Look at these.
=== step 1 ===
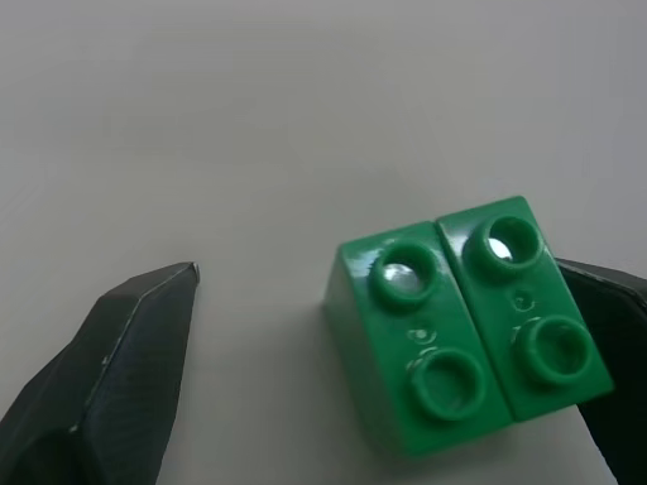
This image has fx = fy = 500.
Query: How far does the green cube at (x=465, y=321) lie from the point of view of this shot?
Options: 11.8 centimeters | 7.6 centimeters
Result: 7.6 centimeters
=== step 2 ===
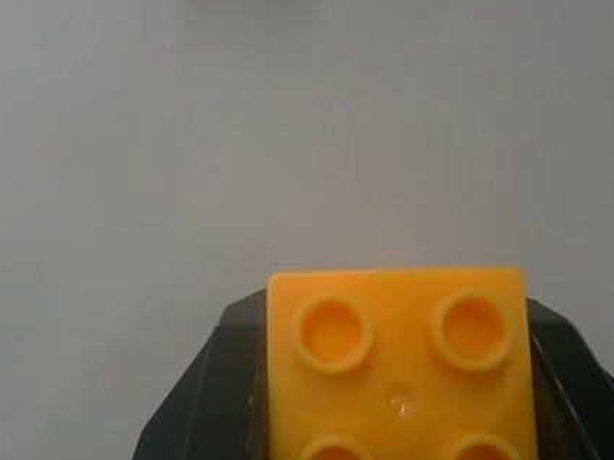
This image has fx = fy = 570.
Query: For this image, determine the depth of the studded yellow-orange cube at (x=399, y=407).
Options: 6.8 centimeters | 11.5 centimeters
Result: 6.8 centimeters
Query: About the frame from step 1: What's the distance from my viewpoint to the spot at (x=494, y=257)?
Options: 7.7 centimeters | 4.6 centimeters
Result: 7.7 centimeters
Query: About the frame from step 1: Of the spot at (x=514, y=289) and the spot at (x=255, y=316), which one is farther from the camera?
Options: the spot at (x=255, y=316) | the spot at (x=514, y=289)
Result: the spot at (x=255, y=316)
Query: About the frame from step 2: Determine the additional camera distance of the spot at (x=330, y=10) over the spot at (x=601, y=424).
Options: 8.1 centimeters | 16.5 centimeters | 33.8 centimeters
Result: 8.1 centimeters
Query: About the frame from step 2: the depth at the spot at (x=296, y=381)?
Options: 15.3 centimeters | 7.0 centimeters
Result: 7.0 centimeters
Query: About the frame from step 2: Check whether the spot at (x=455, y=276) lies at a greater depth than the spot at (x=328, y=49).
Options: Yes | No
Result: No
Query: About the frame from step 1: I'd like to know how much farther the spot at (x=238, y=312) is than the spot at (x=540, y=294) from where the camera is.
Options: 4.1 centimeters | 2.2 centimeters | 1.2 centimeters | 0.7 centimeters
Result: 2.2 centimeters
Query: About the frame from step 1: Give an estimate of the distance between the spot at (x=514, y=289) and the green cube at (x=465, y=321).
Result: 1.0 centimeters.
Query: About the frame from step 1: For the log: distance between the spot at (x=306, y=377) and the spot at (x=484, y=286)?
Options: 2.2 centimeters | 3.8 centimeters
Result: 3.8 centimeters
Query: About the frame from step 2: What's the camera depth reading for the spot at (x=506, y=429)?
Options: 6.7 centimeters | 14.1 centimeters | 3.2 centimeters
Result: 6.7 centimeters
